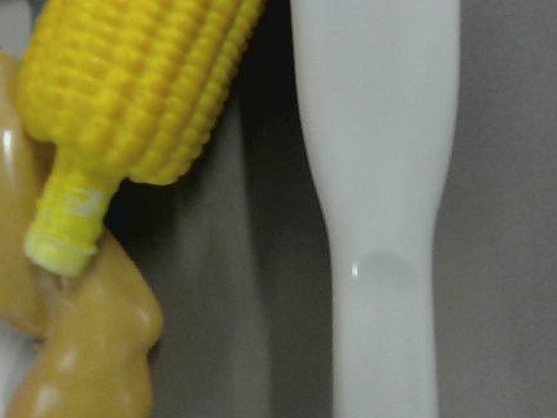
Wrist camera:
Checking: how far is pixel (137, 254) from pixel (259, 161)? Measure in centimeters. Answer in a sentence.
The actual distance between pixel (137, 254) and pixel (259, 161) is close to 5.1 centimetres.
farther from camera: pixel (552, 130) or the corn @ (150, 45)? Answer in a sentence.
Comparing how far pixel (552, 130) and the corn @ (150, 45) are from the camera, the farther is pixel (552, 130).
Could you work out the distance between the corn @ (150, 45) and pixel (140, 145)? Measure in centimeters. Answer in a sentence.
Measured point to point, the corn @ (150, 45) and pixel (140, 145) are 2.5 centimetres apart.
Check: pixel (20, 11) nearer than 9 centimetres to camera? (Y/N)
N
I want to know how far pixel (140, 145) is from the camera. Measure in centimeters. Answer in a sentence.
Pixel (140, 145) appears at a camera distance of 15.7 centimetres.
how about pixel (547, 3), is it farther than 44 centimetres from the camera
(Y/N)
N
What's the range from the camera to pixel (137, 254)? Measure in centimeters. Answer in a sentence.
From the lens, pixel (137, 254) is about 20.2 centimetres away.
